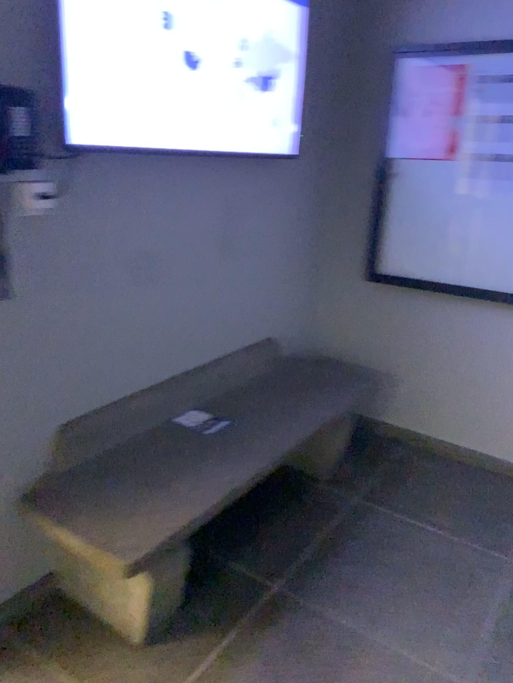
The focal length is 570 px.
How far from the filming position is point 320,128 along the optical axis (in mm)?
2963

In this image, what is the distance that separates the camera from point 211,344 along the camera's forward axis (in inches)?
103

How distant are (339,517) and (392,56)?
2.16 metres

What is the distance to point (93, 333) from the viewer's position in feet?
6.47

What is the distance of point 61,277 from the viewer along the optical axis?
180cm

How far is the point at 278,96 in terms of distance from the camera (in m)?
2.54

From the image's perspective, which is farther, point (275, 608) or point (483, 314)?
point (483, 314)

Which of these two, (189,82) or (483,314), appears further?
(483,314)

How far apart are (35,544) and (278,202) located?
1.86 meters

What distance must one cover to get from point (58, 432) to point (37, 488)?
199 millimetres

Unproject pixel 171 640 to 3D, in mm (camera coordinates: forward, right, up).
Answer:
(1806, -269, -979)

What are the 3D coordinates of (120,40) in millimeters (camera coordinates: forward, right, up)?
(1711, -409, 890)

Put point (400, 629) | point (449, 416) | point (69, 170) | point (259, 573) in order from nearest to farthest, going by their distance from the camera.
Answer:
point (69, 170) → point (400, 629) → point (259, 573) → point (449, 416)

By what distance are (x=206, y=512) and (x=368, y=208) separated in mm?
1855

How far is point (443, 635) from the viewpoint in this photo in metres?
1.88

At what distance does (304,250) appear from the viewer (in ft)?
10.2

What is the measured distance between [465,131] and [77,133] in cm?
177

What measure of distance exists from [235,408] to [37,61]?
1.46m

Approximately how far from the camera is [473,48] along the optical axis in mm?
2496

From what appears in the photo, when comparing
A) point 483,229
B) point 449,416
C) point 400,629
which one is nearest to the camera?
point 400,629

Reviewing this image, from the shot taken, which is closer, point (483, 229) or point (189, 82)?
point (189, 82)

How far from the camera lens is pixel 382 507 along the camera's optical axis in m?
2.55

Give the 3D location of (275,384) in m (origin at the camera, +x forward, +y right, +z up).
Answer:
(2.69, 0.09, -0.24)
